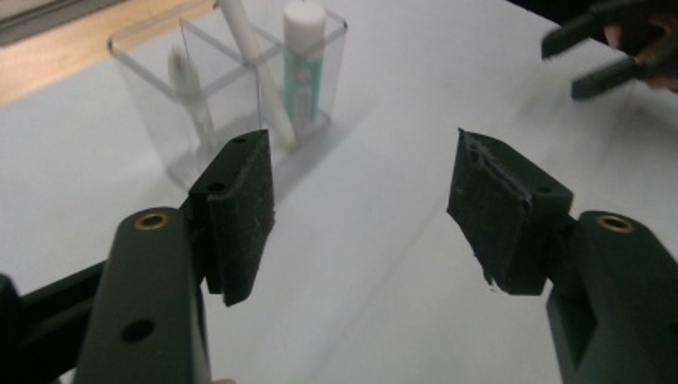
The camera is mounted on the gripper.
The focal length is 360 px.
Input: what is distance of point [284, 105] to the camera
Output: 227 mm.
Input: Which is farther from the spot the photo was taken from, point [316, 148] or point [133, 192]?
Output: Point [316, 148].
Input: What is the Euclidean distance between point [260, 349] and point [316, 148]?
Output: 150 mm.
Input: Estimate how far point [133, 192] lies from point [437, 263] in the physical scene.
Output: 210 mm.
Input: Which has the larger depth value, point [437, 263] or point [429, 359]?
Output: Point [437, 263].
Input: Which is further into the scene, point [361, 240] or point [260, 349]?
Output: Point [361, 240].
